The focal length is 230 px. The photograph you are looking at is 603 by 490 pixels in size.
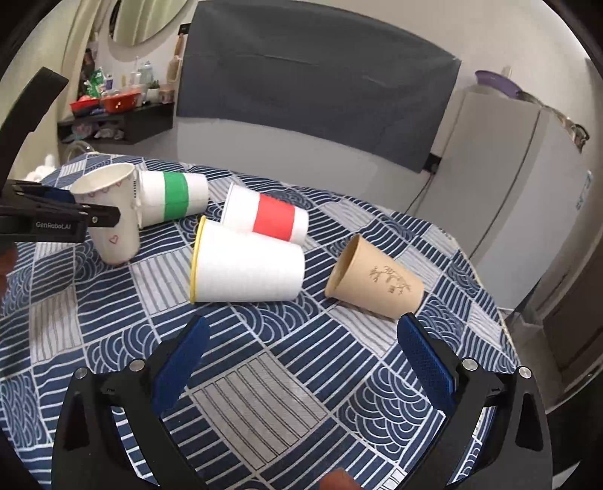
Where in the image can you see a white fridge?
(520, 181)

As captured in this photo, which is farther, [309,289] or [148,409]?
[309,289]

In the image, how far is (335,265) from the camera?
258mm

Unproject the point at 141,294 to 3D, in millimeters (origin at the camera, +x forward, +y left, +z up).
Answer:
(178, 149, -40)

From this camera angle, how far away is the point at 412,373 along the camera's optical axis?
0.599ft

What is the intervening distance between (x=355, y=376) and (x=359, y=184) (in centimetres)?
92.2

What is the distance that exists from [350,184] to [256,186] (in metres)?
0.684

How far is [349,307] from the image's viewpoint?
234 millimetres

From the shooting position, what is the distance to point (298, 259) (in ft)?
0.638

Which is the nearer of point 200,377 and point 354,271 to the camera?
point 200,377

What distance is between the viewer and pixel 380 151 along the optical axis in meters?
0.870

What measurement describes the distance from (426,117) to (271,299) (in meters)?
0.980

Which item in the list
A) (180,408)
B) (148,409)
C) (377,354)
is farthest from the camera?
(377,354)

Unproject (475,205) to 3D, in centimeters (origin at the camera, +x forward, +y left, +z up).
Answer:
(61.1, -59.1, 15.6)

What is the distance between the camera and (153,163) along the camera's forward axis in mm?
384

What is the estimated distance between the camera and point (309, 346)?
18.8cm

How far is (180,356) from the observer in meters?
0.077

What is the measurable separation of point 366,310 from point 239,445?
18.0 centimetres
